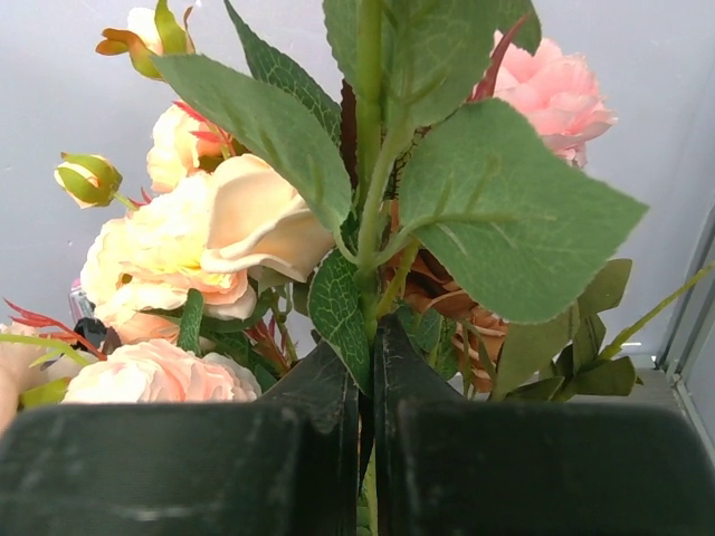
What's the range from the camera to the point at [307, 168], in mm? 96 mm
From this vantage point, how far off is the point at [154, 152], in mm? 242 mm
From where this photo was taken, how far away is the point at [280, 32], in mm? 401 mm
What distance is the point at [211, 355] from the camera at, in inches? 7 in
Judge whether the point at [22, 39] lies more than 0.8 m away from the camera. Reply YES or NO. NO
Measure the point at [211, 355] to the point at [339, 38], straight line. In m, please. 0.13 m
